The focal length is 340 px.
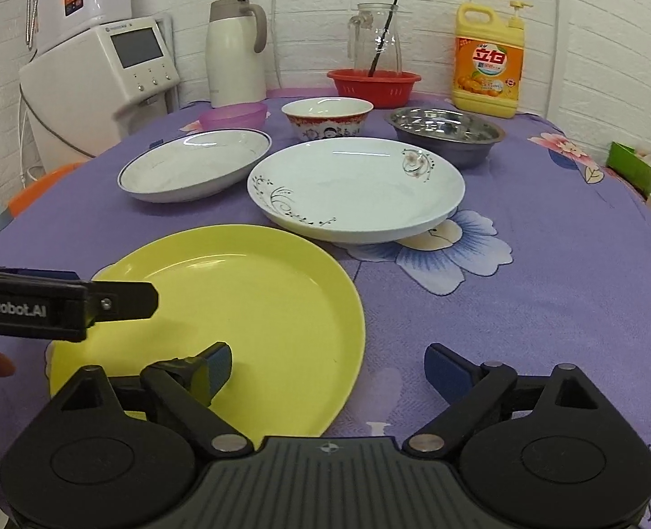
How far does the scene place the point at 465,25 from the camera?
0.494 meters

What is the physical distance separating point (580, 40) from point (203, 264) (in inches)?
35.69

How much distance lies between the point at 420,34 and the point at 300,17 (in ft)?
0.918

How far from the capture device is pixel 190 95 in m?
0.793

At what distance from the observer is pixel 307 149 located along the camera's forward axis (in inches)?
12.85

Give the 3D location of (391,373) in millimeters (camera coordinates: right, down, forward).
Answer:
(33, 54, 160)

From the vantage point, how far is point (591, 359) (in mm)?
148

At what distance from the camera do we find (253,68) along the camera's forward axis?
2.071ft

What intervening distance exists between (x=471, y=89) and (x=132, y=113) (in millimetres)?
781

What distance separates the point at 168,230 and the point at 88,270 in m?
0.082

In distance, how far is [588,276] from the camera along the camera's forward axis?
0.668 ft

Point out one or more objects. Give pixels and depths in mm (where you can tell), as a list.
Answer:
- pink plastic bowl (234, 116)
- blue-rimmed white plate (196, 165): 369 mm
- white brick wall (602, 37)
- red-patterned bowl (327, 117)
- small screen (137, 47): 592 mm
- yellow detergent bottle (489, 66): 521 mm

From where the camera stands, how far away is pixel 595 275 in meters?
0.203

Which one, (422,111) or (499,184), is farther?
(422,111)

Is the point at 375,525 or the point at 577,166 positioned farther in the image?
the point at 577,166

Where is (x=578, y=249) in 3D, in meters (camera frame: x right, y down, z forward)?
(0.217, -0.013, 0.230)

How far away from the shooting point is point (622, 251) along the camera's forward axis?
0.225 metres

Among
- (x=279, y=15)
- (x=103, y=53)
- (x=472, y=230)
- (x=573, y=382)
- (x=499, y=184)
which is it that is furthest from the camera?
(x=279, y=15)
